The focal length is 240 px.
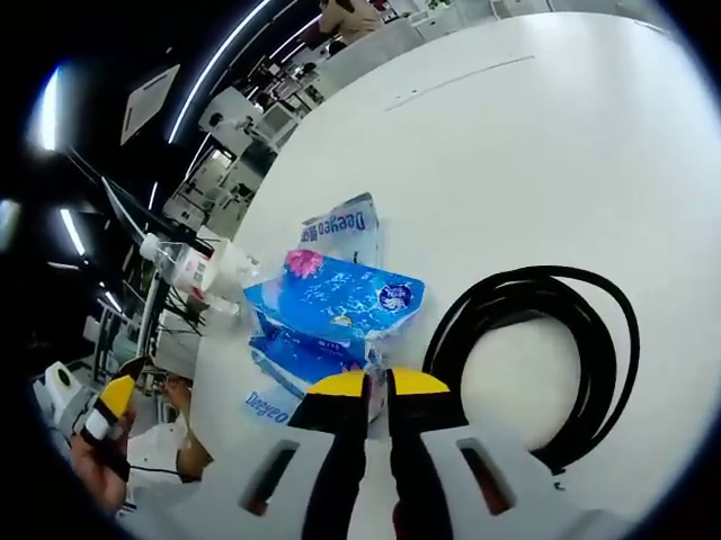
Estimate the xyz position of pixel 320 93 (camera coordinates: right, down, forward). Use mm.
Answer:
(-1232, -4056, 4562)

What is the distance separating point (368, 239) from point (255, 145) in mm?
3715

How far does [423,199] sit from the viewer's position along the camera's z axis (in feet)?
0.646

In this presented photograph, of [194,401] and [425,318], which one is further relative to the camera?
[194,401]

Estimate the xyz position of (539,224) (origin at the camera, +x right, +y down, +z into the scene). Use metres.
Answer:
(0.106, -0.025, 0.123)

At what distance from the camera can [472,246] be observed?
148mm

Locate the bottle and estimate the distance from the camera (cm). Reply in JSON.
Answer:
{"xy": [186, 264], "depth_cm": 23.0}

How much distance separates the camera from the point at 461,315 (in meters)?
0.124

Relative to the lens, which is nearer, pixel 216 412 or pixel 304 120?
pixel 216 412

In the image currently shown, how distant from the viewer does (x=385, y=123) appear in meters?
0.330

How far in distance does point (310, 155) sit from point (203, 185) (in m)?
5.045

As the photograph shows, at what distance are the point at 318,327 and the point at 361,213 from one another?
0.106 meters

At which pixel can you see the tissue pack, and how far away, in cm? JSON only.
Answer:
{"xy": [332, 298], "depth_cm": 14.9}

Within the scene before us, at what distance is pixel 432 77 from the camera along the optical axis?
1.133 feet

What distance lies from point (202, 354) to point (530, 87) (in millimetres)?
681

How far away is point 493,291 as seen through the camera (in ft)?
0.384

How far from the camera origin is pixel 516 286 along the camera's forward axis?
0.110 metres

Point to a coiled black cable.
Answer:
[541, 360]

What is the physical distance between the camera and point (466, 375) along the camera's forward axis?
11.1 cm

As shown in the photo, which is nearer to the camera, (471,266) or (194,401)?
(471,266)
